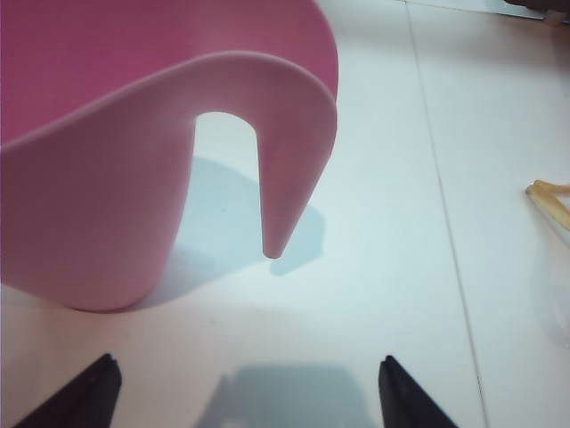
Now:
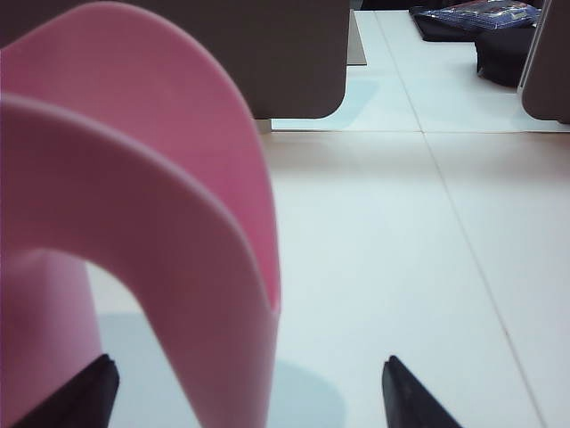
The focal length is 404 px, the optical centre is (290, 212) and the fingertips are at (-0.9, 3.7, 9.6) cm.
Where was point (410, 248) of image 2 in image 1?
[381, 115]
